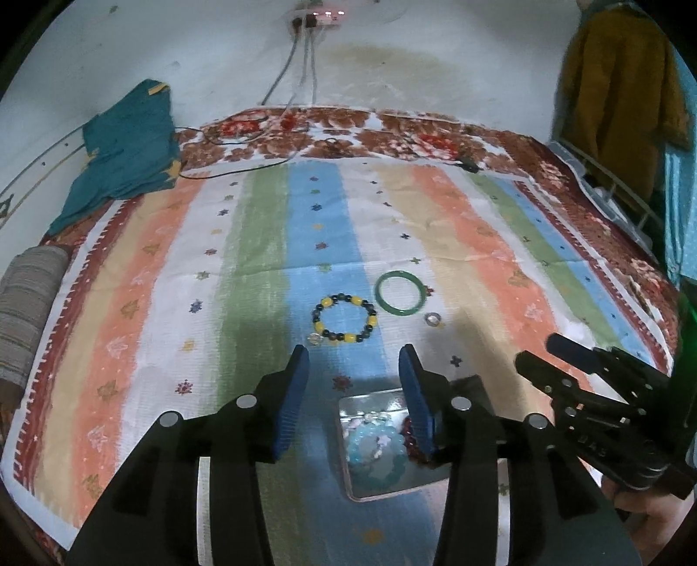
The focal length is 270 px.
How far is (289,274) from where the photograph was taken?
15.00 inches

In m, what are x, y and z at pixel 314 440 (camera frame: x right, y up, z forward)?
(-0.039, -0.152, 0.232)

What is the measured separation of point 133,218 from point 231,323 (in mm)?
431

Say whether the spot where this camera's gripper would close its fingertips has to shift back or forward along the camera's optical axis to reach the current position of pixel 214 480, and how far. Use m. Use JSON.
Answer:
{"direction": "back", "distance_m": 0.082}

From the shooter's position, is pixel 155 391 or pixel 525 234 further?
pixel 525 234

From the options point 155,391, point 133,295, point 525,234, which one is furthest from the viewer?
point 525,234

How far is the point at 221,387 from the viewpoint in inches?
10.02

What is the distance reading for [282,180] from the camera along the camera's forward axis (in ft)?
1.853

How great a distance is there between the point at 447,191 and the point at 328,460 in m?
0.610

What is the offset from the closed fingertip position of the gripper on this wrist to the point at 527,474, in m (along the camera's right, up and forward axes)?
(0.047, -0.015, -0.084)

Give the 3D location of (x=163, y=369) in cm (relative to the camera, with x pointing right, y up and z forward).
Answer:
(-23.1, -10.0, 25.5)

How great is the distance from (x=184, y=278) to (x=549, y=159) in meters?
1.325

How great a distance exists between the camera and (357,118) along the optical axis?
793 mm

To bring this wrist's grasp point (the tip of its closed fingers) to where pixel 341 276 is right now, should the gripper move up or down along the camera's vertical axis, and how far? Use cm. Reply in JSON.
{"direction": "up", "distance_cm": 5.0}

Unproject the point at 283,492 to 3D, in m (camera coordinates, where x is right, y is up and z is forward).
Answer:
(-0.065, -0.192, 0.189)

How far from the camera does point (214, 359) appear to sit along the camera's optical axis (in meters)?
0.276

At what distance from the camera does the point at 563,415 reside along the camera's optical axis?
0.314 ft

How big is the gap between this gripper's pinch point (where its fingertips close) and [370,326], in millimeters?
200

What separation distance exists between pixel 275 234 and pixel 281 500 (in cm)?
38.9

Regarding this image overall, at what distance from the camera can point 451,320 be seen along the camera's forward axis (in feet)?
1.141

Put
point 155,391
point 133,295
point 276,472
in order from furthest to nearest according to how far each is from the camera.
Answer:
point 133,295
point 155,391
point 276,472

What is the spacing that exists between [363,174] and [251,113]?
0.532 meters

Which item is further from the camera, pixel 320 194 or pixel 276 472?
pixel 320 194

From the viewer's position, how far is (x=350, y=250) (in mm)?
424

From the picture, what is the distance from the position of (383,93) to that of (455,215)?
62.5 cm

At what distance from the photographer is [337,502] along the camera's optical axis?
0.621 ft

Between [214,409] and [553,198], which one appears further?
[553,198]
